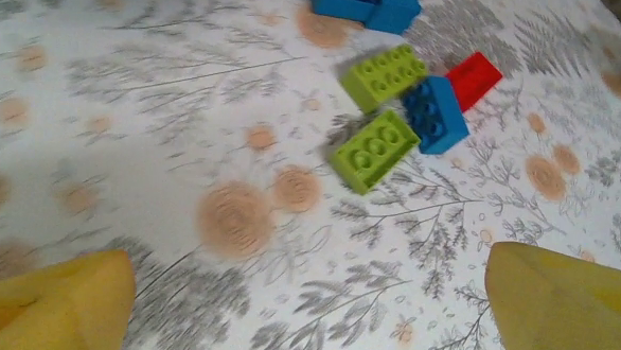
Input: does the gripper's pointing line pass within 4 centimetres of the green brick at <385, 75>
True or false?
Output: false
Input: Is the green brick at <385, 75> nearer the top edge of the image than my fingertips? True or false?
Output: true
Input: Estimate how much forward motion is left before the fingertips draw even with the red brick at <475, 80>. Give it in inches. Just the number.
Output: 9.5
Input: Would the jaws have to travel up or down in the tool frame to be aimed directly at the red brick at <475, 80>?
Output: down
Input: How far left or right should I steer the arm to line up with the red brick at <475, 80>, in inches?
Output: right: 5.4
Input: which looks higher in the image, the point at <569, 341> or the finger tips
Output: the finger tips
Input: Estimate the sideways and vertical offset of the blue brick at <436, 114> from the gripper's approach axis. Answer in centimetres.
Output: right: 9.0; down: 5.1
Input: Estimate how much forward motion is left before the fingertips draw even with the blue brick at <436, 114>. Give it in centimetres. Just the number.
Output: 18.7
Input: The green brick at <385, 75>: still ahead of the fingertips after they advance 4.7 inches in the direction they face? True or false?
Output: true
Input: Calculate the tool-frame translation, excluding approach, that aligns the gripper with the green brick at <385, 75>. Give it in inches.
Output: right: 2.3; down: 1.2
